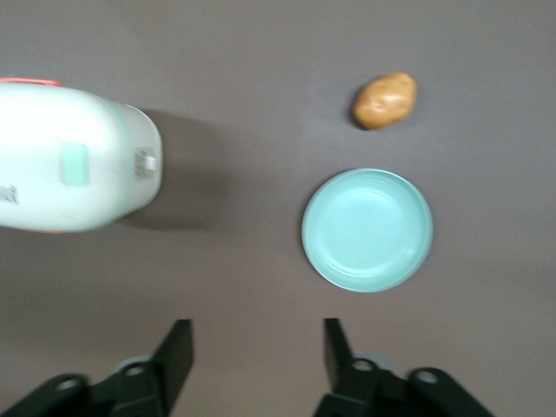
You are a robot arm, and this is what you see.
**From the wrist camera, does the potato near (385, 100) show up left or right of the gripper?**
Right.

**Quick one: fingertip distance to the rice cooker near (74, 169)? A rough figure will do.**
30cm.

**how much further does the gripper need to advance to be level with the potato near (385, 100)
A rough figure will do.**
33cm.

